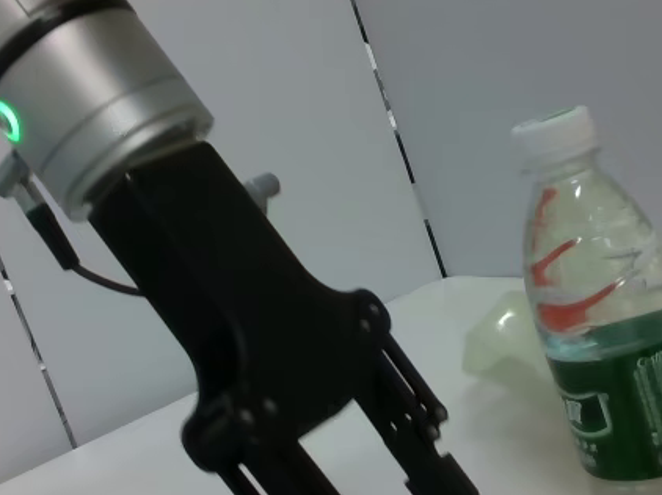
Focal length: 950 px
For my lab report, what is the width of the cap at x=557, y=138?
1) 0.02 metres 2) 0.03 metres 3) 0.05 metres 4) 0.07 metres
1)
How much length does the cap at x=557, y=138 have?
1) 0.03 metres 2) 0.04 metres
1)
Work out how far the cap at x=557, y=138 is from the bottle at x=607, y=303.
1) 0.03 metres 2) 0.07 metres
2)
